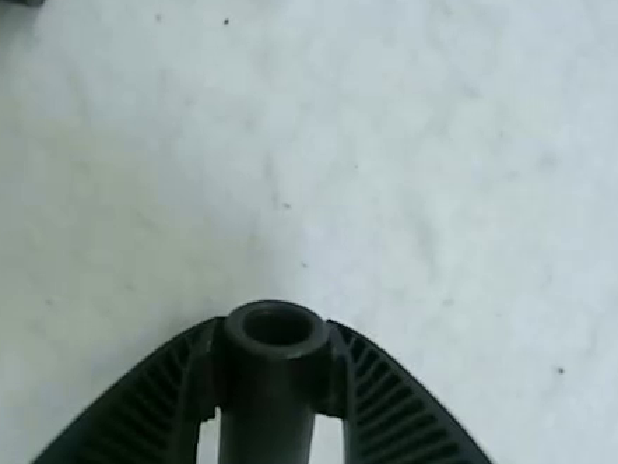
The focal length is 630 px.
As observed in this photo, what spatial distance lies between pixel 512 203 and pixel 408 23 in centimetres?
5.1

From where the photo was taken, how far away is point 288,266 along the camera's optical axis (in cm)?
15.5

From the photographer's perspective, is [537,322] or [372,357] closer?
[372,357]

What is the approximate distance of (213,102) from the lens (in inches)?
5.94

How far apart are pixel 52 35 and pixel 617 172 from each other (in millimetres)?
140

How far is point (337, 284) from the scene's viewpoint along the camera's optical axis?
0.156 m

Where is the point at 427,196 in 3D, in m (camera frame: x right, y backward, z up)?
(0.029, -0.158, 0.009)

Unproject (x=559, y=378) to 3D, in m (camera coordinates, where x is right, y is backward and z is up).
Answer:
(0.066, -0.165, -0.039)

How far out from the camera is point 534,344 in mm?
163

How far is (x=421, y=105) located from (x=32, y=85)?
0.090 metres

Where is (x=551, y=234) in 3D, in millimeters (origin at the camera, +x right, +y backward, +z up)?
(63, -164, -1)

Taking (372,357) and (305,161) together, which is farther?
(305,161)

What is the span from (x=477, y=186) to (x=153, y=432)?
10.2 cm

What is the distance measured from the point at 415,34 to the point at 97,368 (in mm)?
111

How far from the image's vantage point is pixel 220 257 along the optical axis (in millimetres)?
150

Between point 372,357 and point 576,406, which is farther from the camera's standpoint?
point 576,406

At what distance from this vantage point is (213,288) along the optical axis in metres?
0.151

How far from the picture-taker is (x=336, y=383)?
117 mm

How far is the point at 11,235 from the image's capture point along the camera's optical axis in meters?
0.145

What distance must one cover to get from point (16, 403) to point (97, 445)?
6.7 centimetres

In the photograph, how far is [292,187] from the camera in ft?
0.507
